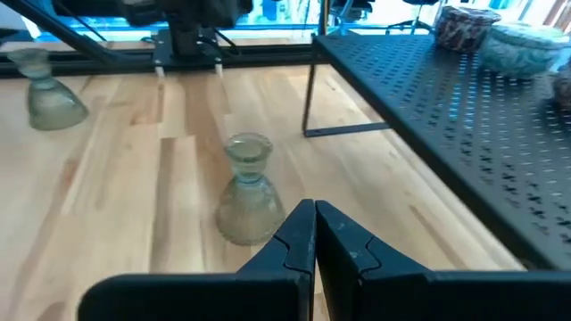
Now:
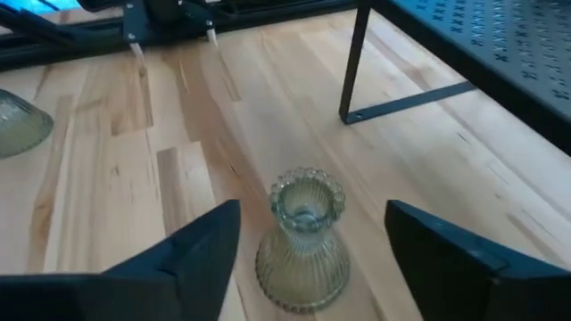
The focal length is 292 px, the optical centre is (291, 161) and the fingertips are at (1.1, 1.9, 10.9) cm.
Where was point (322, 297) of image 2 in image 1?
[257, 233]
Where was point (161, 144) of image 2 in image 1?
[166, 134]
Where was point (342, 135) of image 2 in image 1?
[301, 144]
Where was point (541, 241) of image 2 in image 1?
[428, 222]
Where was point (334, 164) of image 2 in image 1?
[290, 160]
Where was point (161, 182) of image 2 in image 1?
[161, 157]
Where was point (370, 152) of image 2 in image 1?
[319, 156]
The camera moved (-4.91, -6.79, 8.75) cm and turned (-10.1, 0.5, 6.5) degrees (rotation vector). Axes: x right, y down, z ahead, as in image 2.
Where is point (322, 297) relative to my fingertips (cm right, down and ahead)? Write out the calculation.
Same point in image 1: (257, 233)
Lens distortion: small
Corrected for the turn = (257, 233) rotated by (10.1, -0.5, -6.5) degrees = (261, 184)
Shift in y = 184 - 297 = -113 px
Pixels from centre = 184 - 161 = 23 px
Depth = (focal length · move down - pixels from centre · move ahead) / shift = (292 · (-6.79) - 23 · 8.75) / (-113) = (-1982.68 - 201.25) / (-113) = -2183.93 / (-113) = 19.3 cm
Right of the camera = (x - centre x) · depth / focal length = (322 - 291) · 19.3 / 292 = 2.0 cm
Down from the camera = (y - centre y) · depth / focal length = (297 - 161) · 19.3 / 292 = 9.0 cm
From the fingertips = (right, down, depth) - fingertips = (2.0, 9.0, 19.3) - (1.1, 1.9, 10.9) = (0.9, 7.1, 8.4) cm
Would the fingertips close on that exact spot? no
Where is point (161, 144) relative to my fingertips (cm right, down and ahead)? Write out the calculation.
Same point in image 1: (166, 134)
Lens distortion: small
Corrected for the turn = (166, 134) rotated by (10.1, -0.5, -6.5) degrees = (154, 96)
Shift in y = 96 - 144 = -48 px
Pixels from centre = 96 - 161 = -65 px
Depth = (focal length · move down - pixels from centre · move ahead) / shift = (292 · (-6.79) - (-65) · 8.75) / (-48) = (-1982.68 - (-568.75)) / (-48) = -1413.93 / (-48) = 29.5 cm
Right of the camera = (x - centre x) · depth / focal length = (161 - 291) · 29.5 / 292 = -13.1 cm
Down from the camera = (y - centre y) · depth / focal length = (144 - 161) · 29.5 / 292 = -1.7 cm
From the fingertips = (right, down, depth) - fingertips = (-13.1, -1.7, 29.5) - (1.1, 1.9, 10.9) = (-14.2, -3.6, 18.6) cm
Would the fingertips close on that exact spot? no
